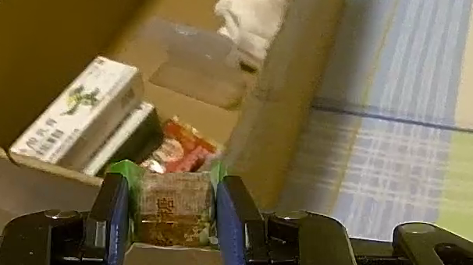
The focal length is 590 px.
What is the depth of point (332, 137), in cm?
43.2
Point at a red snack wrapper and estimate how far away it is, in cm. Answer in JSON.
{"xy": [182, 144], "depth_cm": 43.3}
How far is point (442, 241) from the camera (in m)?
0.082
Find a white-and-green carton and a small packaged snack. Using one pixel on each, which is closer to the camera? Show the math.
White-and-green carton: at (80, 111), depth ~ 41.7 cm
Small packaged snack: at (174, 201), depth ~ 12.8 cm
Comparison: 12.8 < 41.7
Answer: small packaged snack
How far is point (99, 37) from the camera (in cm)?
55.0
